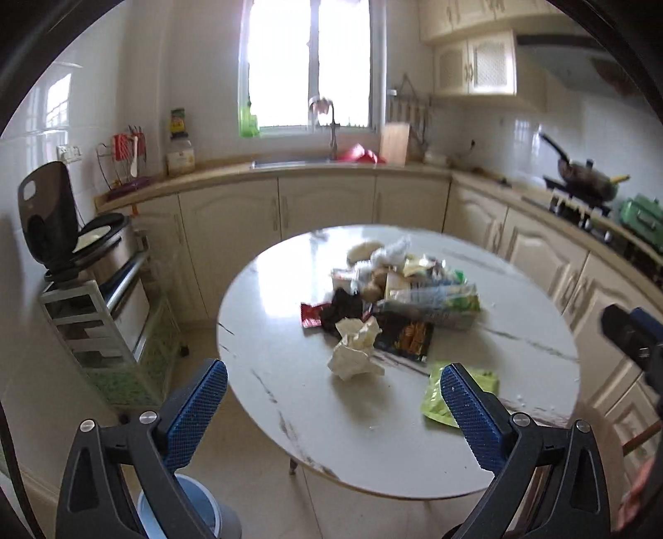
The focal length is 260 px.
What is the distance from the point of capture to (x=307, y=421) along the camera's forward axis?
19.8cm

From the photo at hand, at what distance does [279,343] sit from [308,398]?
0.254 ft

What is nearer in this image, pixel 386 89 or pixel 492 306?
pixel 492 306

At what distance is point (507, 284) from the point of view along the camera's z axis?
0.39 m

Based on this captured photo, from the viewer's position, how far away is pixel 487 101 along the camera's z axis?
3.462 ft

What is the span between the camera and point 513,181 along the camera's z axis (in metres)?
1.22

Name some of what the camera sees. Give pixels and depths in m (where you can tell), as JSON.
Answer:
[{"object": "blue-grey bin", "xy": [199, 510]}, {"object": "round white marble table", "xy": [290, 398], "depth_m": 0.217}, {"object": "black snack wrapper", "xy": [406, 338], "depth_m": 0.284}, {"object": "stove", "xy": [580, 199]}, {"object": "green packet", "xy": [439, 398]}, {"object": "crumpled white paper", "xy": [354, 348], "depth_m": 0.256}]

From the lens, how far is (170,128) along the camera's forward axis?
0.93m

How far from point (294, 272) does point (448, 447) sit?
0.32 m

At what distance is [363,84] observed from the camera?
1.25 metres

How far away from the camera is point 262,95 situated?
1.14 m

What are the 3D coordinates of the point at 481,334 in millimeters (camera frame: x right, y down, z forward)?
(179, 53, 285)

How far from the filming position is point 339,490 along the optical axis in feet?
1.98

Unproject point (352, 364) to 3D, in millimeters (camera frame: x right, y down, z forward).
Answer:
(17, 69, 246)

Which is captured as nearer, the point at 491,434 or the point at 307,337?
the point at 491,434

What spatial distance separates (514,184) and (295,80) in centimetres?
141.8

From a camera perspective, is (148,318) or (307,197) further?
(307,197)

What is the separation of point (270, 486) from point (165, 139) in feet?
4.98
